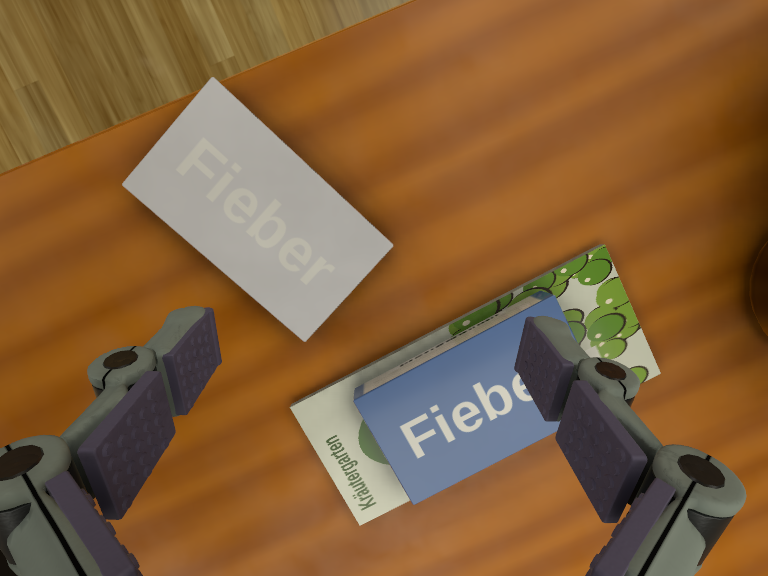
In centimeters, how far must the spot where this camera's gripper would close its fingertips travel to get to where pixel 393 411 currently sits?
8.5

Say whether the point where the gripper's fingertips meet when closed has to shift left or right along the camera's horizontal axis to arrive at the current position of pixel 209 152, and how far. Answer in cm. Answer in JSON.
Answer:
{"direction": "left", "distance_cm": 8.1}

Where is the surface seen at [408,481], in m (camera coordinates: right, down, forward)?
(0.013, 0.106, 0.213)

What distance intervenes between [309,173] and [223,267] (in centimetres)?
6.5

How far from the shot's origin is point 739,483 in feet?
0.251

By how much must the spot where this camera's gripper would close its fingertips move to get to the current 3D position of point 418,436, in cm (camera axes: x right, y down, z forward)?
(2.3, 6.2, 7.1)

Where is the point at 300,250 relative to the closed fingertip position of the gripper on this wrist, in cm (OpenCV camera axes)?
(-3.8, -3.7, 6.1)

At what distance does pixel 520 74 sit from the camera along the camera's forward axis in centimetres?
20.9

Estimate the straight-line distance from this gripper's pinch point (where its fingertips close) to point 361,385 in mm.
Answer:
91

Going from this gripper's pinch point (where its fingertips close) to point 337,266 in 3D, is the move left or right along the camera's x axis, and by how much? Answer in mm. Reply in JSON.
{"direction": "left", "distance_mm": 19}

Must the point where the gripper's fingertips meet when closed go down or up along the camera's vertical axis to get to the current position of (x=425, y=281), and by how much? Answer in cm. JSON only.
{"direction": "up", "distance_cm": 2.1}

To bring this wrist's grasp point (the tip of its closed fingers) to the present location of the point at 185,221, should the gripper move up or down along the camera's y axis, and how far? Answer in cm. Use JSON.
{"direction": "up", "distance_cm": 5.1}

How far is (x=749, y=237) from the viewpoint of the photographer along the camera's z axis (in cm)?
22.5

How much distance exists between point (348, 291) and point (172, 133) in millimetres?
115

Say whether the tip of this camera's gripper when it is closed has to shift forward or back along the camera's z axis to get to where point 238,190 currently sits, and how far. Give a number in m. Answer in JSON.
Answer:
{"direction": "forward", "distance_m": 0.056}

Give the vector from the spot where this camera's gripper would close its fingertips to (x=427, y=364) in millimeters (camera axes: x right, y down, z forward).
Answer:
(27, 23, 66)

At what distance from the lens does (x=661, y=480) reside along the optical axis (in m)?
0.077

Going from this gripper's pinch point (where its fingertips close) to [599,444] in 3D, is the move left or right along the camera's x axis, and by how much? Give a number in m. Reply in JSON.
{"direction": "right", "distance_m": 0.056}

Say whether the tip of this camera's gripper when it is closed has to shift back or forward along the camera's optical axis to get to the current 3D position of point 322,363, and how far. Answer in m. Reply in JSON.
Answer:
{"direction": "forward", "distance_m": 0.087}

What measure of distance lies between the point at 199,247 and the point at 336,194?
0.075 metres
